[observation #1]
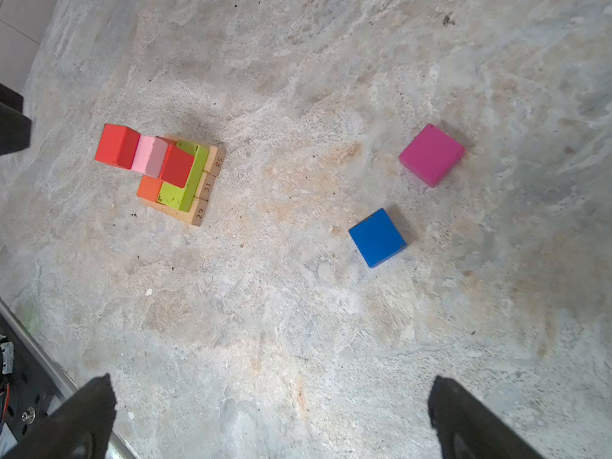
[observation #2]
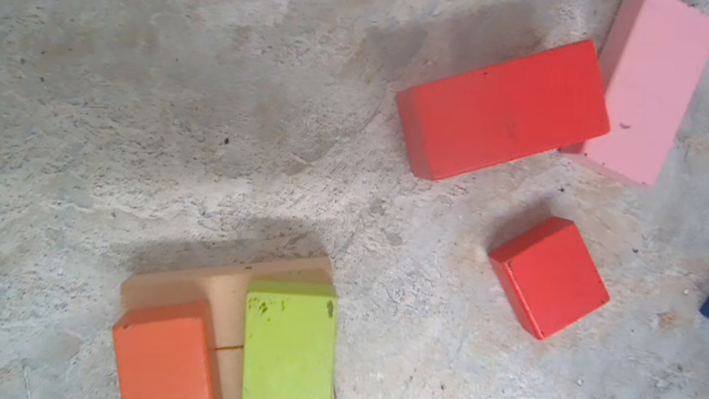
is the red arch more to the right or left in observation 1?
left
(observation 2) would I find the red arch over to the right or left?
right
